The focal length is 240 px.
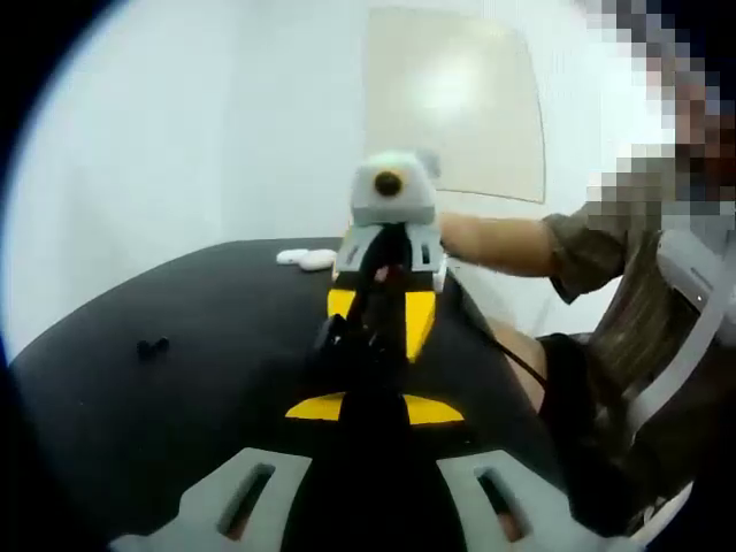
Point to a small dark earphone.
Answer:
[151, 345]

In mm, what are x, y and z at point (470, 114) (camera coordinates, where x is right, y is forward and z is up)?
(285, 557, 502)

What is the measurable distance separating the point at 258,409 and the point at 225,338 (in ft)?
0.305

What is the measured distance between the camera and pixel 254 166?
63.1 centimetres

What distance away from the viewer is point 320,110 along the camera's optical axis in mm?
570

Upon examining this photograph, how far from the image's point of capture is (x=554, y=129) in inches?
21.16

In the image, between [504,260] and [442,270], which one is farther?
[504,260]

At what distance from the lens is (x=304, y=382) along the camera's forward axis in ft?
0.451

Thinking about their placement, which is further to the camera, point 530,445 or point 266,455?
point 530,445

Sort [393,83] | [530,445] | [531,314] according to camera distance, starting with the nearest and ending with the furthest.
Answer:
[530,445] → [393,83] → [531,314]

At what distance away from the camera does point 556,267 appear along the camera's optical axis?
0.267 metres

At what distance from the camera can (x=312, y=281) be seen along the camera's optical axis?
1.037ft

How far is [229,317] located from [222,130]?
0.748 metres

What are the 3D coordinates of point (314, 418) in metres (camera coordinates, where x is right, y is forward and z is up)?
(-0.023, 0.079, -0.050)

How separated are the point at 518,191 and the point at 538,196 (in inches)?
3.49

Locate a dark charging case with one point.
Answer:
(351, 344)

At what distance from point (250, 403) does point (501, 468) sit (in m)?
0.129

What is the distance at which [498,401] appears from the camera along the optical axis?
116 millimetres

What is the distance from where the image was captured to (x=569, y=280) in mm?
257
